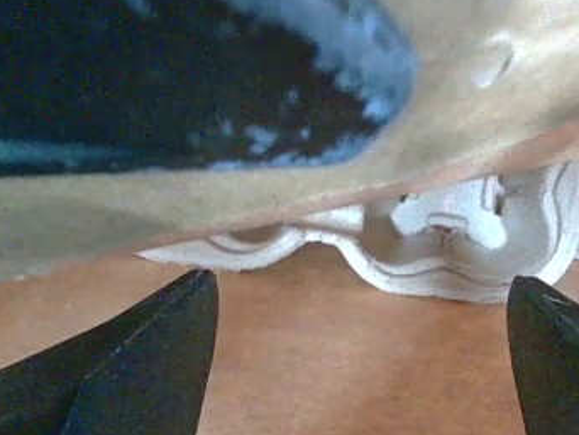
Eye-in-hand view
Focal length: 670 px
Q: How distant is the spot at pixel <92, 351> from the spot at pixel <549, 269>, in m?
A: 0.17 m.
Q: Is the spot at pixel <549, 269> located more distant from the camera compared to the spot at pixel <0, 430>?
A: Yes.
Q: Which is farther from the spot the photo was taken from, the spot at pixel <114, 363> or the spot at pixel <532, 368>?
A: The spot at pixel <532, 368>.
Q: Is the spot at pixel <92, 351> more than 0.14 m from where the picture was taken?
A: No.
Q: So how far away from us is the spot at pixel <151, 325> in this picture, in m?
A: 0.11 m.
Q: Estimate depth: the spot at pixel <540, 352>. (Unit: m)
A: 0.12 m.
